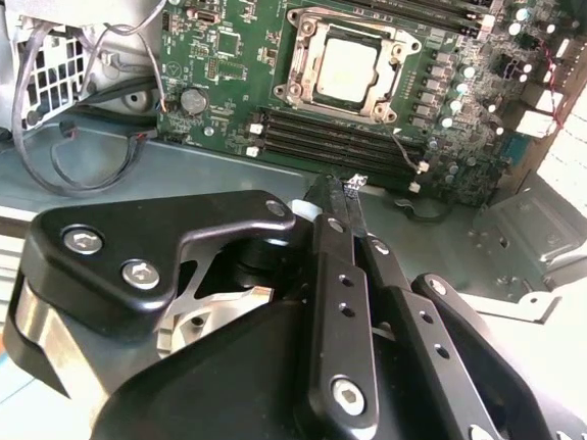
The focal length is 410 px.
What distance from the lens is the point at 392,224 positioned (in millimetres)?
328

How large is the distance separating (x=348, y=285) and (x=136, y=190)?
0.225 m

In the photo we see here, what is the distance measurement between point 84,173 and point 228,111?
12.1 centimetres

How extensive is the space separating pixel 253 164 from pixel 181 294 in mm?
268

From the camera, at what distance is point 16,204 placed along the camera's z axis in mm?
227

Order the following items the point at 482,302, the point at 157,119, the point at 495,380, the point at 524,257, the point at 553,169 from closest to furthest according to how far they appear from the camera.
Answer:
the point at 495,380 → the point at 482,302 → the point at 524,257 → the point at 553,169 → the point at 157,119

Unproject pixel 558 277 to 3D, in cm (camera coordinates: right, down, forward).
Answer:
(16.0, 3.5, 23.9)

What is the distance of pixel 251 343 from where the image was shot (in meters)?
0.074

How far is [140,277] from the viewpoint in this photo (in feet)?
0.237

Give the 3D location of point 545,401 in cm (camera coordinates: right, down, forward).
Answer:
(5.4, 3.9, 8.5)

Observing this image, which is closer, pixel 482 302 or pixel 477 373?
pixel 477 373

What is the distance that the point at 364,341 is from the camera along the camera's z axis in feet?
0.249

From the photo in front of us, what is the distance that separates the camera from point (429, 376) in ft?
0.242

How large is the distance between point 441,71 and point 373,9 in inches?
2.74

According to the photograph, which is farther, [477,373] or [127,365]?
[477,373]

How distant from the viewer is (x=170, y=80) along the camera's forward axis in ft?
1.068

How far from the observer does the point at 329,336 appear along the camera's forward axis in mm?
73
